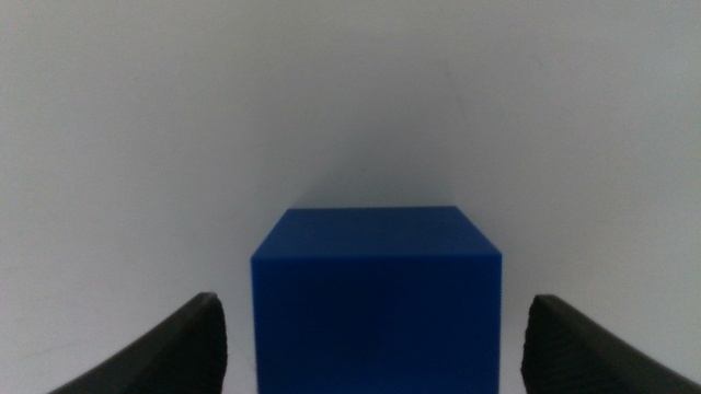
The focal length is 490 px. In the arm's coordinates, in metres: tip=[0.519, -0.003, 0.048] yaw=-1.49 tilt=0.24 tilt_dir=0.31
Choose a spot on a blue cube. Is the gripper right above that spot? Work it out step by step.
Blue cube: pixel (378, 277)
Where the gripper would land: (378, 327)
Offset right in the image ≈ -0.001 m
Offset up in the image ≈ 0.014 m
Image right, in the arm's axes = (cos(yaw), sin(yaw)) = (cos(-1.49), sin(-1.49)) = (0.081, -0.997)
Image up, in the arm's axes = (-sin(yaw), cos(yaw)) = (0.997, 0.081)
Move = offset right × image right + offset up × image up = -0.001 × (0.081, -0.997) + 0.014 × (0.997, 0.081) = (0.014, 0.002) m
Target = tip + move = (0.519, -0.003) + (0.014, 0.002) = (0.533, -0.001) m
Distance to move = √(0.014² + 0.002²) = 0.014 m
Lined up (within 0.02 m)? 0.014 < 0.02, so yes
